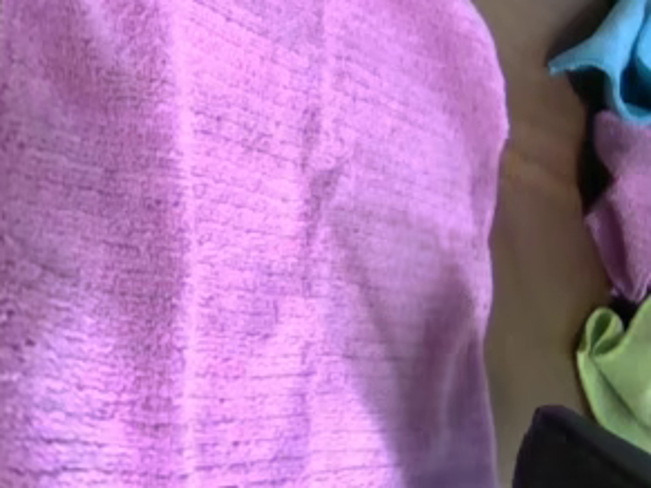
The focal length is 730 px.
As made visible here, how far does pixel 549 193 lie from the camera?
50.3cm

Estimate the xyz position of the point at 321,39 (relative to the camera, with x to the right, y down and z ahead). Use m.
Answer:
(-0.002, -0.089, 0.318)

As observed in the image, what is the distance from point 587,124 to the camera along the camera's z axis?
1.859 ft

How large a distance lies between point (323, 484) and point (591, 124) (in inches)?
14.96

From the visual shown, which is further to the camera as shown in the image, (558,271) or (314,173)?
(558,271)

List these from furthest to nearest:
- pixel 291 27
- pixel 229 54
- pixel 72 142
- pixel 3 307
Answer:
1. pixel 291 27
2. pixel 229 54
3. pixel 72 142
4. pixel 3 307

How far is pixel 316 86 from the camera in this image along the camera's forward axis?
0.314 meters

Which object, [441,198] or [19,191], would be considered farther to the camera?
[441,198]

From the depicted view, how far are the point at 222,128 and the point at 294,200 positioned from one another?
0.047 m

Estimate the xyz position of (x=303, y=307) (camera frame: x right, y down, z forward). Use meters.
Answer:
(-0.010, 0.025, 0.300)

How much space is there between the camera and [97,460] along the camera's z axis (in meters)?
0.219

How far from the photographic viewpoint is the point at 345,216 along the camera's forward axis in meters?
0.326

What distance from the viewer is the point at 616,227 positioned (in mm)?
526

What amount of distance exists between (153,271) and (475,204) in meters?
0.230

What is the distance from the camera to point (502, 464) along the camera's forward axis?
0.426 metres

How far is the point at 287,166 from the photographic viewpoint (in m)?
0.296

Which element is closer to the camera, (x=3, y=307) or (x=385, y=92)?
(x=3, y=307)

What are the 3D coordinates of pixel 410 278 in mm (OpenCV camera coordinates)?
(39, 16, 365)

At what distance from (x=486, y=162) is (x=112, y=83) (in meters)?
0.261

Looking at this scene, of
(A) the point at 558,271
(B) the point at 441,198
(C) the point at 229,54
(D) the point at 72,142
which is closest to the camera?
(D) the point at 72,142

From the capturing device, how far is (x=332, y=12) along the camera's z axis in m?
0.326

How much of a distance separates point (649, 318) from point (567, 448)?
491 mm
